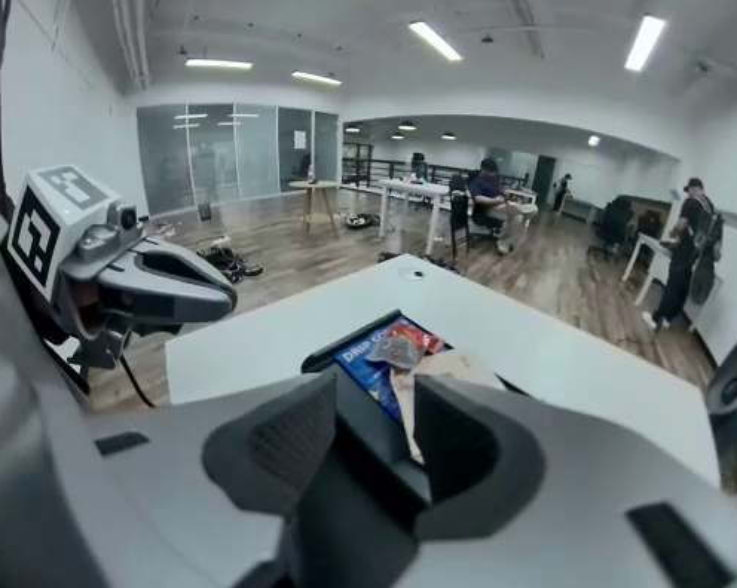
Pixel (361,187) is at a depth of 202.8 inches.
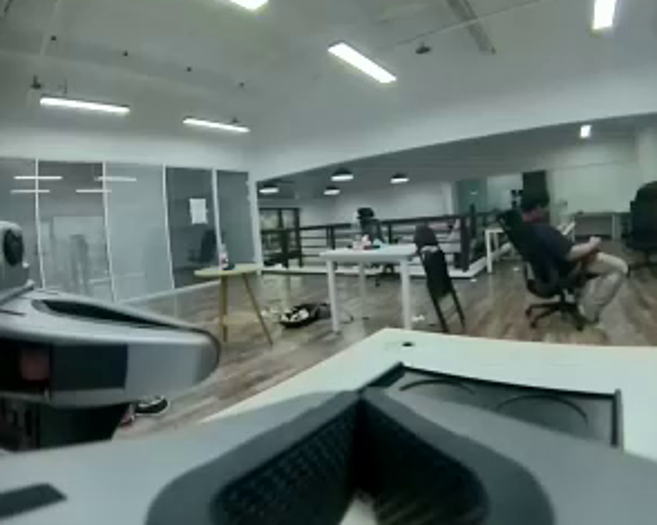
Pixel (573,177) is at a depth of 162.5 inches.
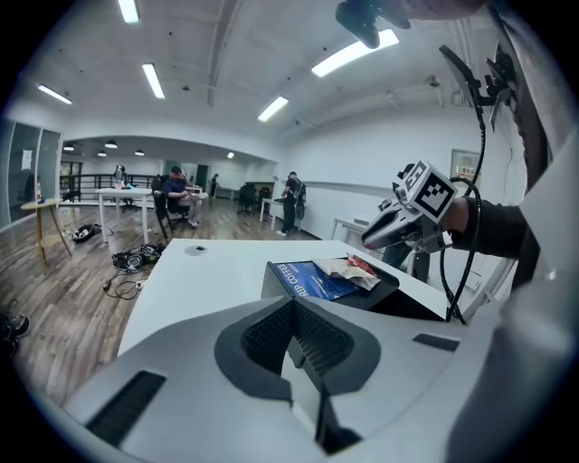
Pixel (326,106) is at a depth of 96.6 inches.
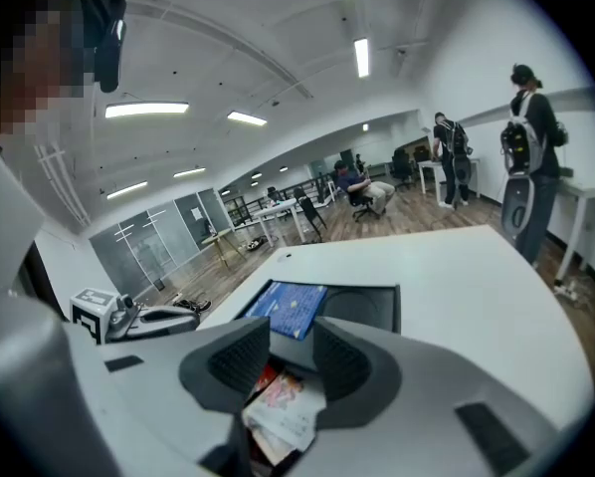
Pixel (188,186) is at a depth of 186.2 inches.
